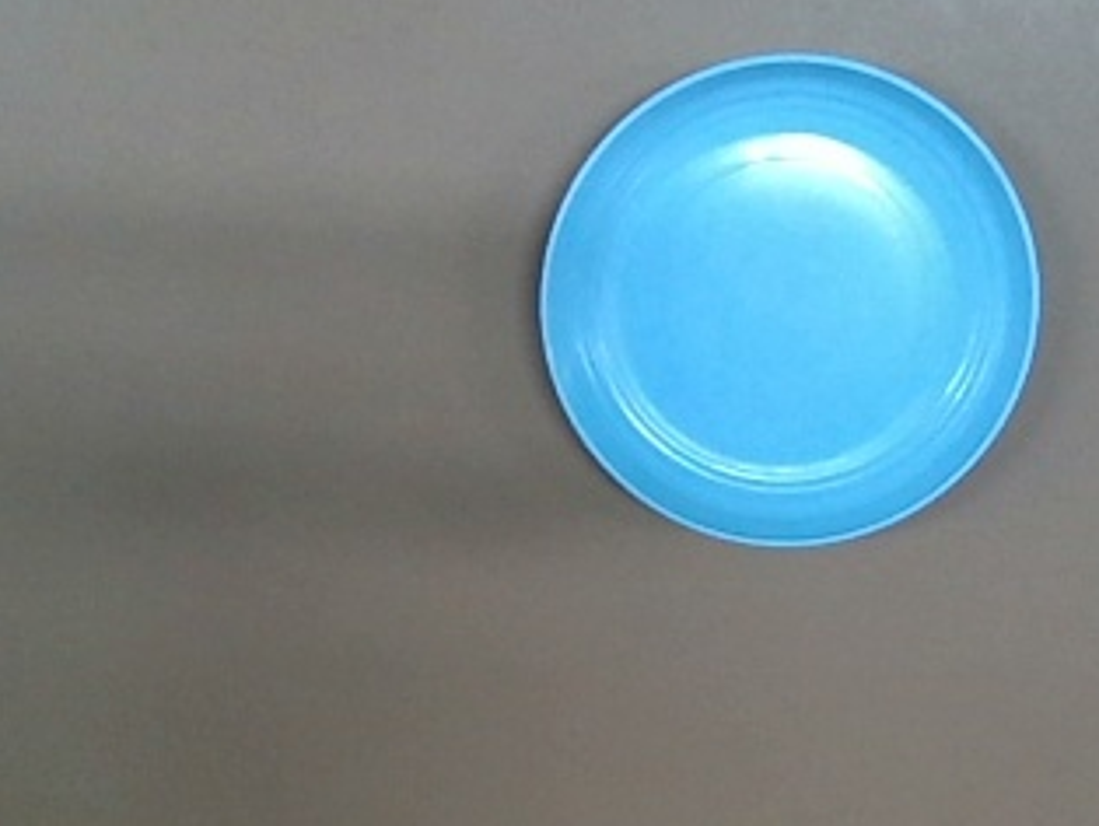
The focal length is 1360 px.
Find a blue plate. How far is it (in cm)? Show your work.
Pixel: (789, 260)
Edge pixels: (544, 301), (1041, 301)
Apparent size = 1041 - 544 = 497 px
True size ≈ 19.8 cm
Distance from the camera = focal length · true size / apparent size = 1360 · 19.8 / 497 = 54.2 cm
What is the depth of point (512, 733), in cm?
62.3
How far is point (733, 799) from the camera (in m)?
0.628
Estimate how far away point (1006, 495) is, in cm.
58.2
